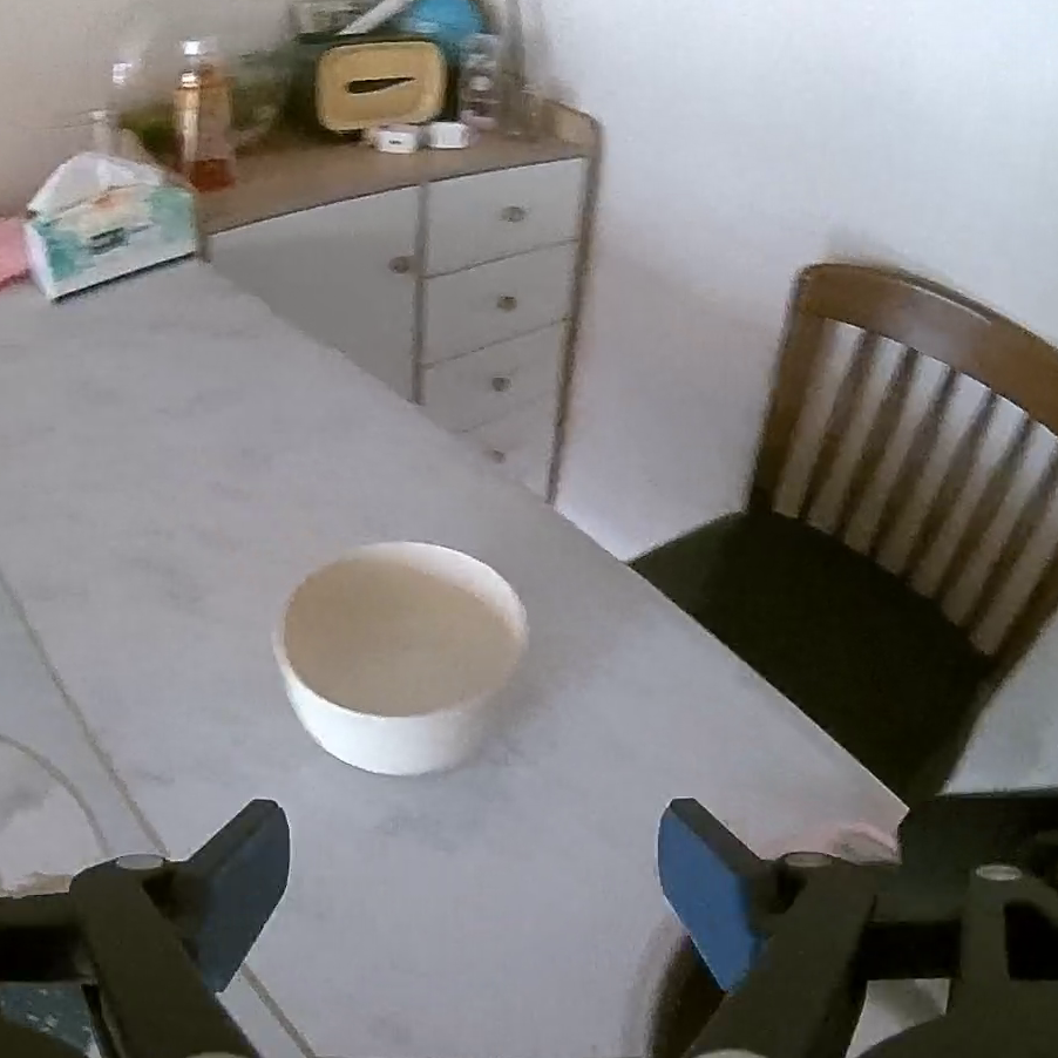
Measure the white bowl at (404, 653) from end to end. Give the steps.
Actual size: about 11.9 cm
Edge pixels: (336, 758), (451, 548)
Apparent size = sqrt((451 - 336)^2 + (758 - 548)^2) = 239 px
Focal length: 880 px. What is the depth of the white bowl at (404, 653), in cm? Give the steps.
Distance = focal length * actual size / apparent size = 880 * 11.9 / 239 = 43.8 cm
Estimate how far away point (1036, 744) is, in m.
1.020
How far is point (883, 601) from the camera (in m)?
1.008
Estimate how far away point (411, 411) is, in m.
0.640
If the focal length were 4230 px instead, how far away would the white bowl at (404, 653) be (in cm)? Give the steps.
Distance = focal length * actual size / apparent size = 4230 * 11.9 / 239 = 210.6 cm
